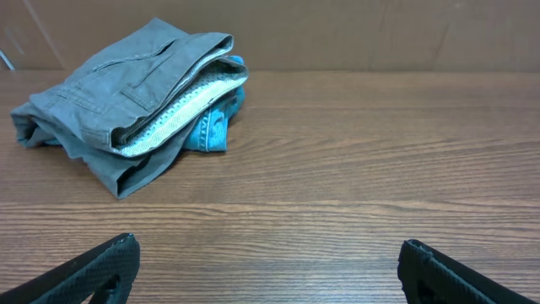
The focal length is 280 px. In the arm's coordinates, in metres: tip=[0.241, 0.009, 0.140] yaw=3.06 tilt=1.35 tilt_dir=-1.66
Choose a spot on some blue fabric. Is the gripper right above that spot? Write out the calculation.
Blue fabric: at (207, 138)
Where the gripper would land: below the picture
Gap right in the picture ≈ -0.081 m
Gap up in the picture ≈ 0.241 m
Picture right, in the arm's axes = (cos(yaw), sin(yaw)) = (cos(3.06), sin(3.06)) = (-0.997, 0.082)
Picture up, in the arm's axes = (-sin(yaw), cos(yaw)) = (-0.082, -0.997)
Move = gap right * picture right + gap up * picture up = -0.081 * (-0.997, 0.082) + 0.241 * (-0.082, -0.997) = (0.061, -0.247) m
Goal = tip + move = (0.241, 0.009) + (0.061, -0.247) = (0.302, -0.238) m
Distance to move = sqrt(0.061^2 + (-0.247)^2) = 0.254 m
Lined up (within 0.02 m)? 0.254 >= 0.02, so no
